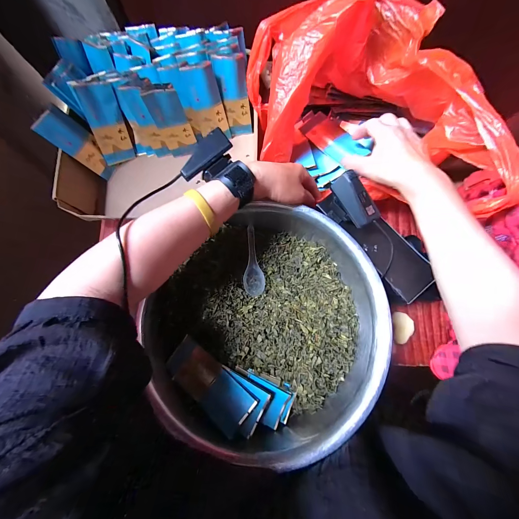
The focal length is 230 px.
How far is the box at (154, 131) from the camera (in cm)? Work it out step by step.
Opposite edges: (31, 127), (254, 127)
Physical size ≈ 41.1 cm
Size in the image = 254 − 31 = 223 px
Depth = focal length × physical size ÷ size in the image = 230 × 41.1 ÷ 223 = 42.4 cm
